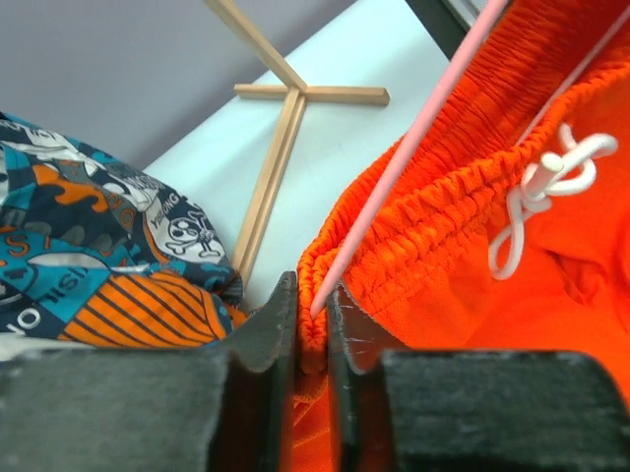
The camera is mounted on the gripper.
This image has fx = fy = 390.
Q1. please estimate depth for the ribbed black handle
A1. not found

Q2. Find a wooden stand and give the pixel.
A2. (285, 118)

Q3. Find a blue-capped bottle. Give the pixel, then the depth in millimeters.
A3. blue-capped bottle not visible

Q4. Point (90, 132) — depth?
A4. 661 millimeters

